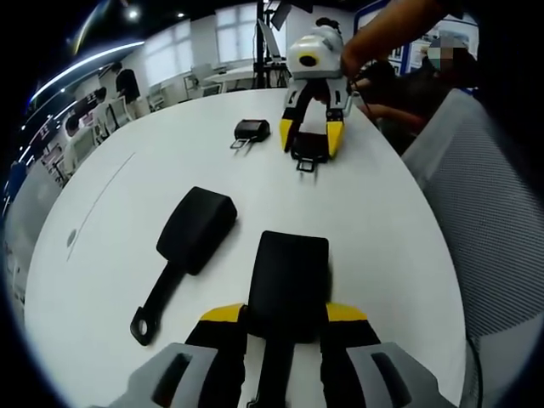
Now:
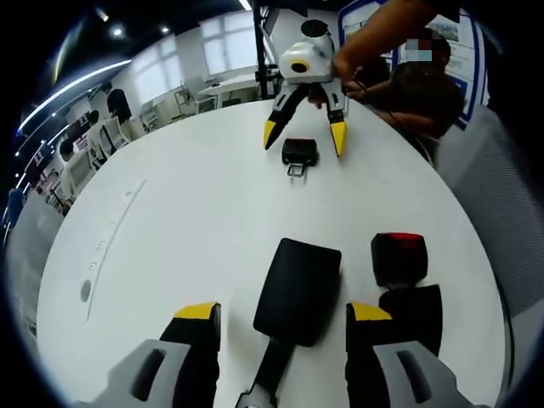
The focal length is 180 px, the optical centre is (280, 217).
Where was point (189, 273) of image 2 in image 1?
[142, 214]
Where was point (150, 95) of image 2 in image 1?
[159, 78]
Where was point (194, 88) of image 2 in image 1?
[201, 74]
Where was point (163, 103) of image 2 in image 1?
[171, 86]
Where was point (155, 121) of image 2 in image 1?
[162, 104]
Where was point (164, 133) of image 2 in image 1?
[161, 114]
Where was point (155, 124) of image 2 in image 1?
[162, 106]
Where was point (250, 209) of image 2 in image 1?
[197, 171]
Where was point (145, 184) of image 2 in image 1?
[134, 155]
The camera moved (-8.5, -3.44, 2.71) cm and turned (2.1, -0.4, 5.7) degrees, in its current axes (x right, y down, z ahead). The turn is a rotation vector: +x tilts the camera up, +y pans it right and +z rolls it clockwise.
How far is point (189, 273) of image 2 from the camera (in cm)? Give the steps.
Same point in image 1: (142, 214)
Lens distortion: too large to triangulate
Depth ≈ 15.8 cm
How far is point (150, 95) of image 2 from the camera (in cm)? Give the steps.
Same point in image 1: (159, 78)
Lens distortion: too large to triangulate
Depth ≈ 248.1 cm
